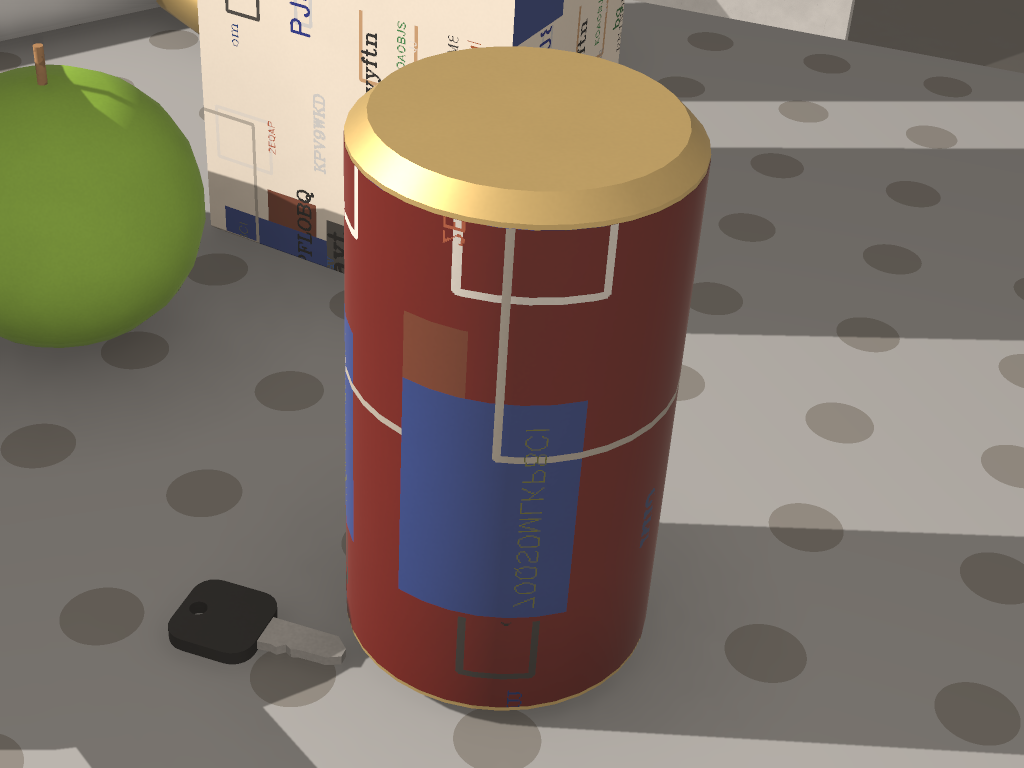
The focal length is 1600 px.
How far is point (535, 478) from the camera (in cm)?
29.2
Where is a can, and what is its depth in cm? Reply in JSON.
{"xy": [512, 365], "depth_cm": 27.7}
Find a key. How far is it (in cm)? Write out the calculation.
Position in the image: (244, 627)
Edges: (178, 609), (345, 656)
Apparent size = √((345 - 178)² + (656 - 609)²) = 173 px
True size ≈ 3.9 cm
Depth = focal length · true size / apparent size = 1600 · 3.9 / 173 = 36.1 cm
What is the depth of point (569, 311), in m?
0.271
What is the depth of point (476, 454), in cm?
28.9
